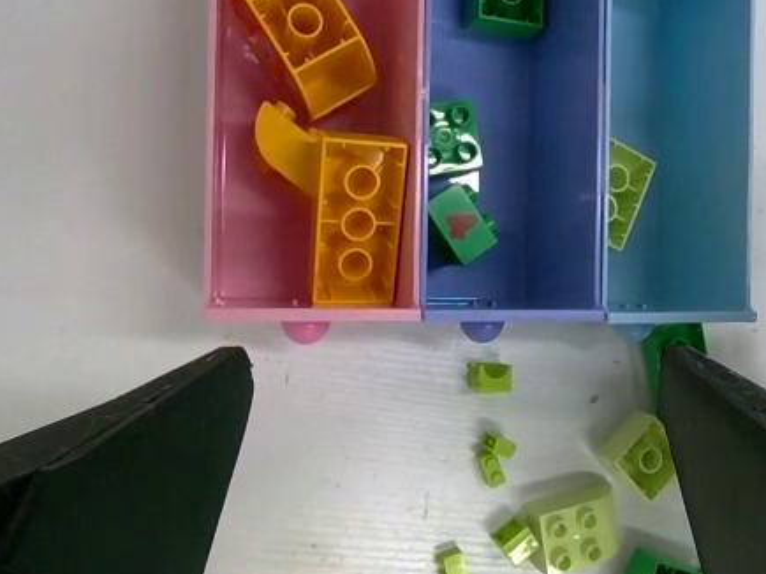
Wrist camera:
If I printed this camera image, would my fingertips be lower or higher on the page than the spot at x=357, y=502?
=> higher
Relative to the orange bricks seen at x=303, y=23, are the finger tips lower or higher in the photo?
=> lower
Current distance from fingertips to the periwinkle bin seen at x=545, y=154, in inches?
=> 7.5
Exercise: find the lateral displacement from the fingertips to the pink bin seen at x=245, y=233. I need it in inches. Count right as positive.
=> -3.7
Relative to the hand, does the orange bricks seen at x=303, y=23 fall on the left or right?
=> left
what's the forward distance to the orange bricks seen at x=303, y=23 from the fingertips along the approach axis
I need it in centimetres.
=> 16.7
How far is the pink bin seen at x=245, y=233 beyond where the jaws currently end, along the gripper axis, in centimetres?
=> 12.2
